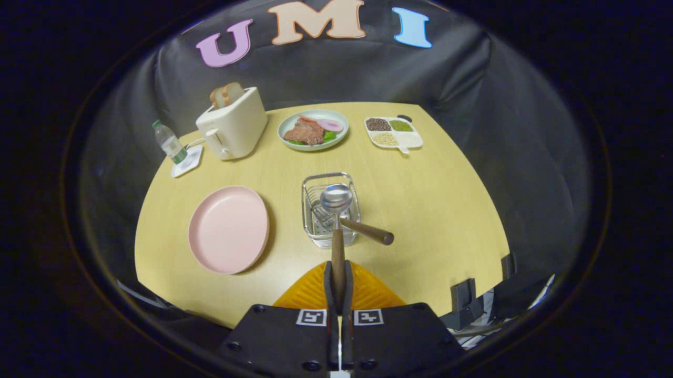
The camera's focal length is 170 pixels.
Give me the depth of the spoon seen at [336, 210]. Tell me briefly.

22.5 cm or so.

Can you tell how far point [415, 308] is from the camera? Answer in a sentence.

That's 6.1 cm.

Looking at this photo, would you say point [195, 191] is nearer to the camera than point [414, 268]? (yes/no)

No

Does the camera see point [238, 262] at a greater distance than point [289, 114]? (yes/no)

No

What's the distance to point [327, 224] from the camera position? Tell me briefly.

Roughly 32.0 cm from the viewpoint.

